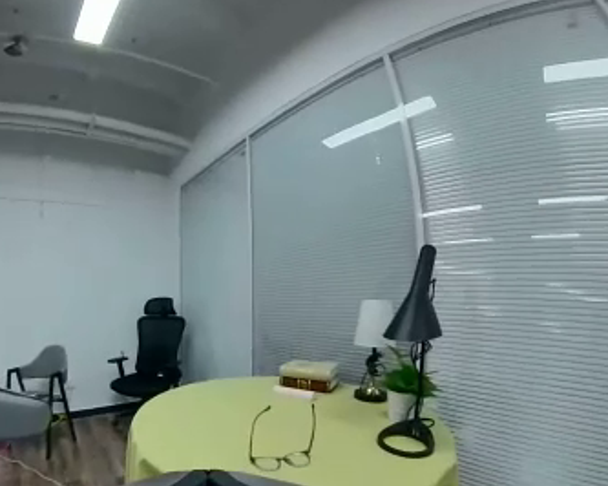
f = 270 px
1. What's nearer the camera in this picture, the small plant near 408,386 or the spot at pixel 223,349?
the small plant near 408,386
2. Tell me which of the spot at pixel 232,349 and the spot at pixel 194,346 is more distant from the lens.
the spot at pixel 194,346
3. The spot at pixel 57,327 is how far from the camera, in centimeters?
167 centimetres
